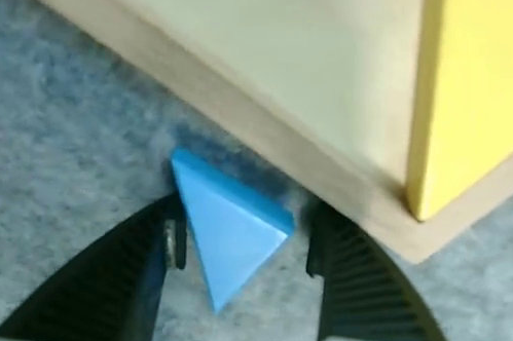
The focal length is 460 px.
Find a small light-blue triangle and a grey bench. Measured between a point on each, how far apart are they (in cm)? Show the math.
Small light-blue triangle: at (228, 234), depth ≈ 10.6 cm
Grey bench: at (60, 143), depth ≈ 10.8 cm
Difference across the image ≈ 4.4 cm
Depth difference = 10.8 - 10.6 = 0.2 cm
Total distance = sqrt(difference across the image^2 + depth difference^2) = sqrt(4.4^2 + 0.2^2) = 4.4 cm
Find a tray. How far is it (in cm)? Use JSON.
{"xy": [182, 70], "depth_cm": 9.1}
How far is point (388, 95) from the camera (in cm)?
9.6
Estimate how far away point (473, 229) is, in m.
0.12
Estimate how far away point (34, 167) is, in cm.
11.1
